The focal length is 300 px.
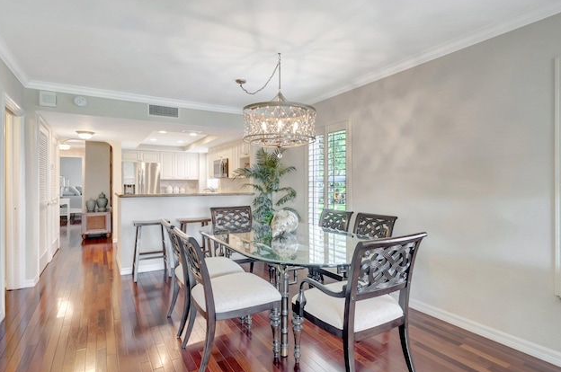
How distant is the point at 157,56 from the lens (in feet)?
9.55

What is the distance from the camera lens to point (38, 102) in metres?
3.67

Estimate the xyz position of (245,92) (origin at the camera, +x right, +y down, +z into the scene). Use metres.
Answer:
(-0.47, -1.27, 4.06)

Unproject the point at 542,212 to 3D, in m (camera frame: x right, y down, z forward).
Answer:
(1.91, 0.19, 2.20)

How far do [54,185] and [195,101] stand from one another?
3.27 metres

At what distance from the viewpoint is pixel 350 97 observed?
3.87m

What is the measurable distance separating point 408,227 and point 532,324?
3.97 feet

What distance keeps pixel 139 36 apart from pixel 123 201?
2.46 m

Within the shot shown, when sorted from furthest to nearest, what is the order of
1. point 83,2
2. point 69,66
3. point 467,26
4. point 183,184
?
point 183,184 → point 69,66 → point 467,26 → point 83,2

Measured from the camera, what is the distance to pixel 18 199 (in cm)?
345

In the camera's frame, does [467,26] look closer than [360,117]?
Yes

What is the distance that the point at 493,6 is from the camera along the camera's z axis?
217 cm

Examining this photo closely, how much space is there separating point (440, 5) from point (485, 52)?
72cm

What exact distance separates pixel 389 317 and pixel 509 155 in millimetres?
1630

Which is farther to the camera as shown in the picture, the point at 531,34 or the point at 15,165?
the point at 15,165

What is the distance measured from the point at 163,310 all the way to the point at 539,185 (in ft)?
11.2

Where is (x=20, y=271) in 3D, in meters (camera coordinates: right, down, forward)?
(-3.05, 1.01, 3.52)

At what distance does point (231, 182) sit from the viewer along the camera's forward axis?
7.12 m

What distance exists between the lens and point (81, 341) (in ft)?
7.77

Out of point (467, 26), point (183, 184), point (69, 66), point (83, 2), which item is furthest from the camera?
point (183, 184)

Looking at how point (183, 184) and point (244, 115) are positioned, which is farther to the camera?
point (183, 184)

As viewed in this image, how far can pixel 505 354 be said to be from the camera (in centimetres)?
224

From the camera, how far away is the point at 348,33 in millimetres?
2519
